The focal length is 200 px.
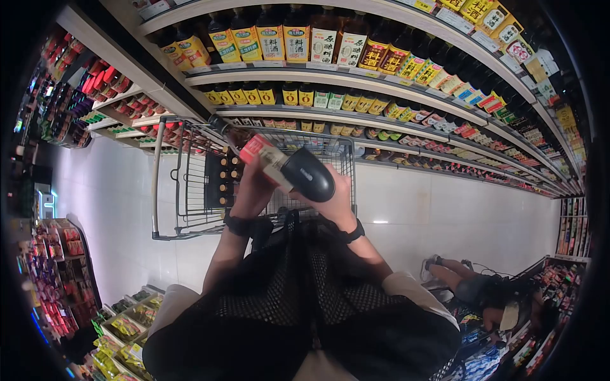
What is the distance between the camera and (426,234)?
166.4cm

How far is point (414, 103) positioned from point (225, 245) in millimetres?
815

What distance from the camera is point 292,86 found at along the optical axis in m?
0.663

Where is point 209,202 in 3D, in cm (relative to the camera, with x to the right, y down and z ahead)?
(-43.5, 7.5, 84.0)

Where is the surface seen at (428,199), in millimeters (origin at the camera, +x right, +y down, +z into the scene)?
(1235, 128, 1640)

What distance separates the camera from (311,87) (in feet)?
2.177

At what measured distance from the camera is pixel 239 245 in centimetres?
38.5

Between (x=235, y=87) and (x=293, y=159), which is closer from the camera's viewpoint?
(x=293, y=159)

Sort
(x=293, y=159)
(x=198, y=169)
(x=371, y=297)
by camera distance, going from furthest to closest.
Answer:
(x=198, y=169)
(x=293, y=159)
(x=371, y=297)

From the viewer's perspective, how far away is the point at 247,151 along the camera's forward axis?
37.2 cm

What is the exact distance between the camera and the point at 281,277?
0.288 meters

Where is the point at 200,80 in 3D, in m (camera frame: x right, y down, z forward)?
(-0.359, -0.372, 0.539)

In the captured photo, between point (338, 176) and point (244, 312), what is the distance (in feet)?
0.913

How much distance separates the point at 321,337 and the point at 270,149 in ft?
1.102

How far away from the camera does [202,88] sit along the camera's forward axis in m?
0.654

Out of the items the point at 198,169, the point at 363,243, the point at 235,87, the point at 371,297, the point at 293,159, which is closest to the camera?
the point at 371,297

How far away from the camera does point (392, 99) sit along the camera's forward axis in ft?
2.222

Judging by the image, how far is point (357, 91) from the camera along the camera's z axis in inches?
25.55

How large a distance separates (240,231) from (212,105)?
2.269 ft

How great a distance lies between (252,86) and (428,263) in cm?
196.4

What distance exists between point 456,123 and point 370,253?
2.603ft

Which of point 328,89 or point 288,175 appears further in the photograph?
point 328,89
